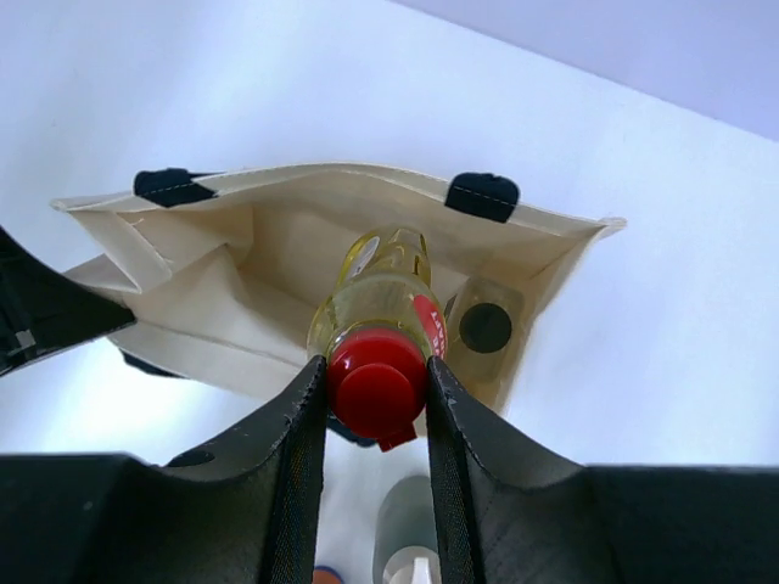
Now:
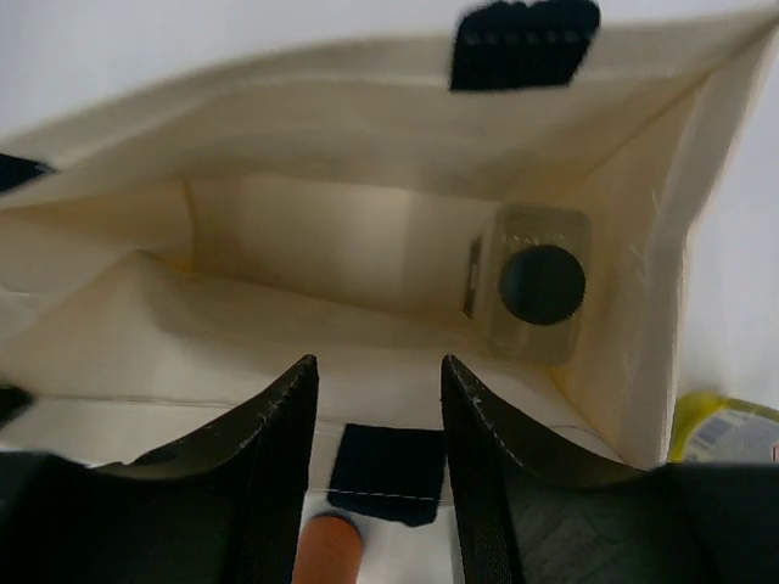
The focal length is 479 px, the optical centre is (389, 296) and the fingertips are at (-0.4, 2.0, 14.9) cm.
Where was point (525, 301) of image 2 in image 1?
[473, 336]
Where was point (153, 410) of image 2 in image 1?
[221, 348]
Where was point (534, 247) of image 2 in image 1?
[488, 305]
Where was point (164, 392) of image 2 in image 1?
[231, 339]
